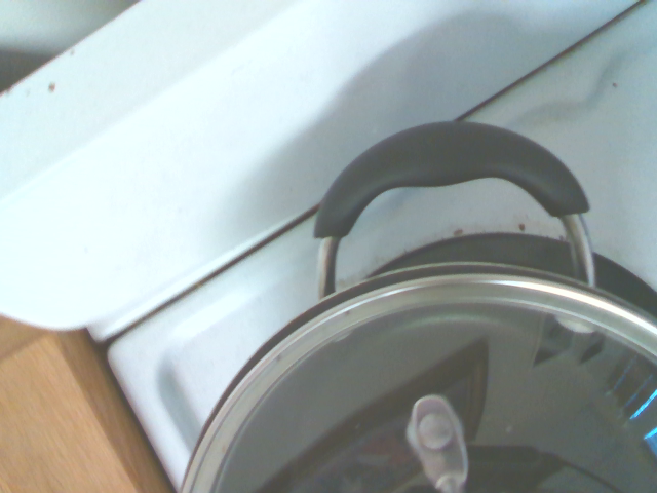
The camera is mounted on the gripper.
camera-to-pixel (x=291, y=163) distance: 24cm
pixel (x=157, y=471) camera depth: 27cm
depth reading for pixel (x=331, y=110): 23cm
sensor-to-pixel (x=480, y=76) distance: 25cm
pixel (x=138, y=439) camera depth: 27cm
distance from camera to pixel (x=252, y=162): 23cm
true distance pixel (x=138, y=439) to pixel (x=621, y=40): 27cm
